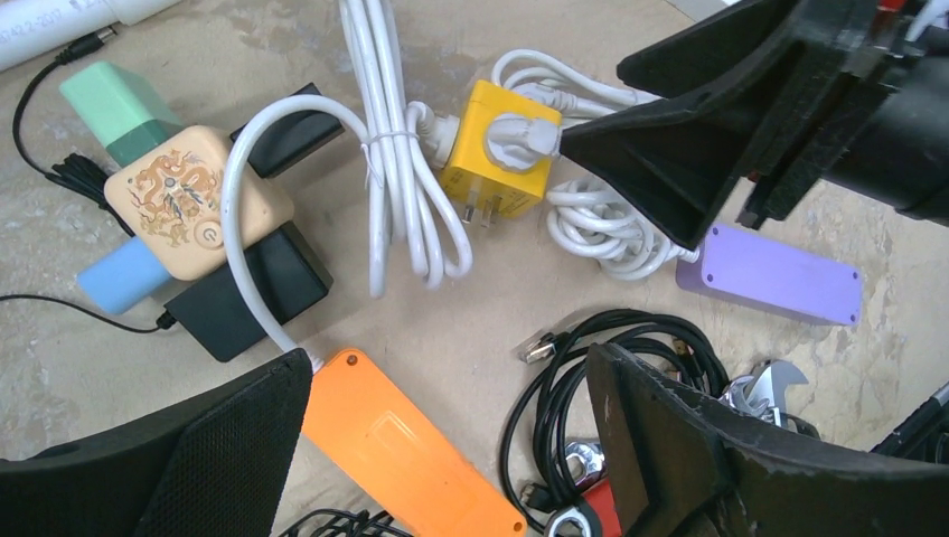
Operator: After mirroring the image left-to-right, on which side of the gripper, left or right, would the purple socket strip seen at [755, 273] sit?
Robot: left
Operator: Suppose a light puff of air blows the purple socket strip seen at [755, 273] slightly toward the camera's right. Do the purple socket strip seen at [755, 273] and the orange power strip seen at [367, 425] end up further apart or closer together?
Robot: further apart
